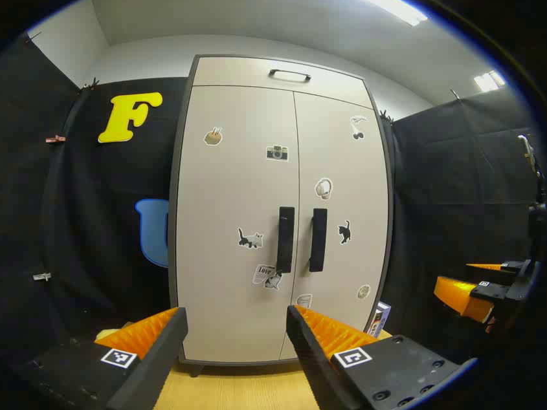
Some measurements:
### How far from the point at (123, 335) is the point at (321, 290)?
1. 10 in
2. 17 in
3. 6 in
2

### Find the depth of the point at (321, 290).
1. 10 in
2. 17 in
2

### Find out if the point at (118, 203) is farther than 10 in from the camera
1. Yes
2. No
1

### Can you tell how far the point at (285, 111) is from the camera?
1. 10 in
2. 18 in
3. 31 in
2

